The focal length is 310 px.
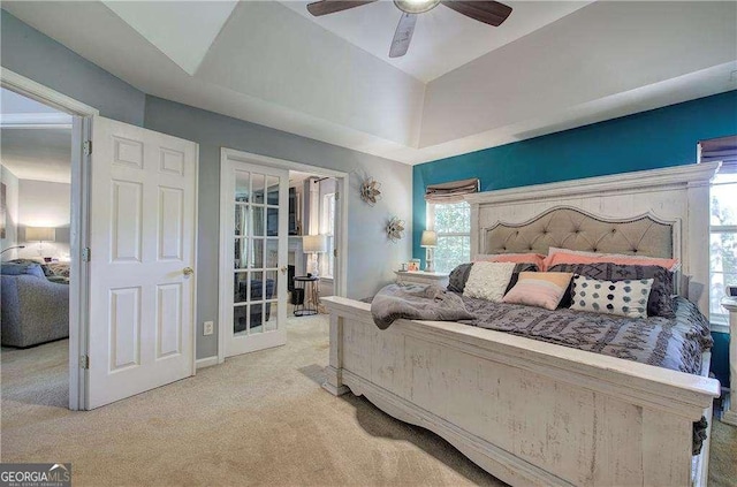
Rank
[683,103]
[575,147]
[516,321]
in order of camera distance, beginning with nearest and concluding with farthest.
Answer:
[516,321] < [683,103] < [575,147]

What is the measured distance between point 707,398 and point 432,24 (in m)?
2.89

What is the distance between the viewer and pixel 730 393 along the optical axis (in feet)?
6.68

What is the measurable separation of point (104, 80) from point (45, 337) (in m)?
2.88

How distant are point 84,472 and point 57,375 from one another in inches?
64.0

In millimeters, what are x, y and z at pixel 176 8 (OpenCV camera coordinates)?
(-1198, -1468, 1966)

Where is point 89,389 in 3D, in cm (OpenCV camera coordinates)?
(-186, 97, 210)

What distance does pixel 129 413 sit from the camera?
205cm

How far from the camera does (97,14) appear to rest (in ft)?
5.65

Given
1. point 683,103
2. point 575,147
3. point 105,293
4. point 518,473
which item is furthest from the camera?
point 575,147

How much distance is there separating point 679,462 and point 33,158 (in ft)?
25.1

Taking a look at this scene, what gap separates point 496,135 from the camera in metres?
3.43

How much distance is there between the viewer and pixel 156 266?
246 centimetres

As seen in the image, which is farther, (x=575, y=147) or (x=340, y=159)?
(x=340, y=159)

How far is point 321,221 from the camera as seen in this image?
597cm

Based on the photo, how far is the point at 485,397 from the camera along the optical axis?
1481 millimetres

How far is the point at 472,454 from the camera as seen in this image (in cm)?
151

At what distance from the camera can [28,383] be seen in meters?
2.44

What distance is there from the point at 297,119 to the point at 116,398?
2.69 m

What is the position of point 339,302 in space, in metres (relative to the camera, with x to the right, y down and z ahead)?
(-0.22, 0.43, 2.32)

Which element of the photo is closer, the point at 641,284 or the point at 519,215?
the point at 641,284

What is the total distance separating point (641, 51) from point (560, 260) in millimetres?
1634

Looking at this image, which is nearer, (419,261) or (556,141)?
(556,141)
